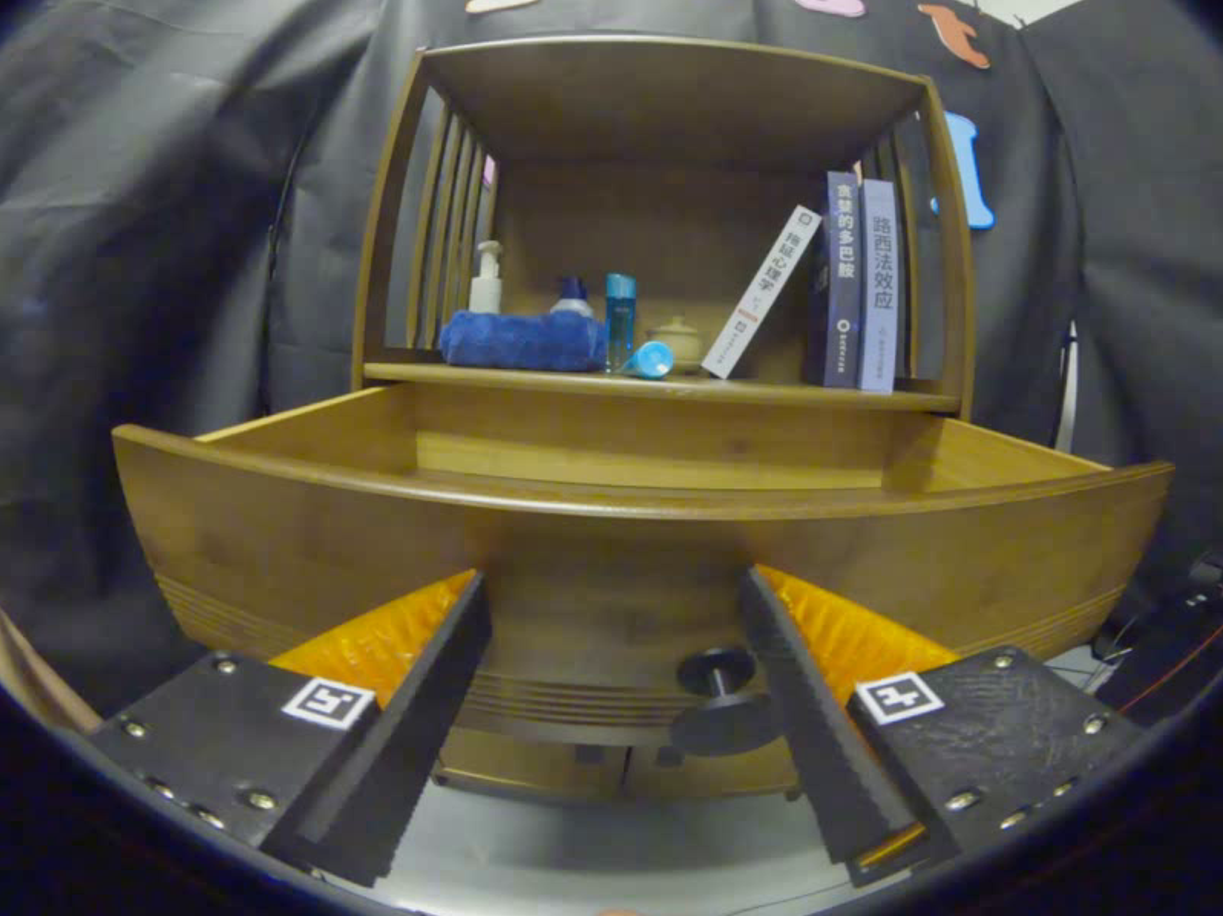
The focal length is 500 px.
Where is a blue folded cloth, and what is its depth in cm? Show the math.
Pixel: (523, 340)
Edges: (440, 341), (606, 341)
Span in pixels = 606 - 440 = 166 px
Real span ~ 16.9 cm
Depth = focal length * real span / span in pixels = 500 * 16.9 / 166 = 50.9 cm
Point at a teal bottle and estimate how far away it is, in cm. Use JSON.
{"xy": [621, 319], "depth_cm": 64.8}
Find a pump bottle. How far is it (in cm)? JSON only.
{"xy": [486, 274], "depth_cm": 64.4}
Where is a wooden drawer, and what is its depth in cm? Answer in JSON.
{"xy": [321, 536], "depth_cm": 13.9}
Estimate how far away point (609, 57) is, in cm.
41.5
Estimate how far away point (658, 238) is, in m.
0.72
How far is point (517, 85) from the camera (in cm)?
47.2
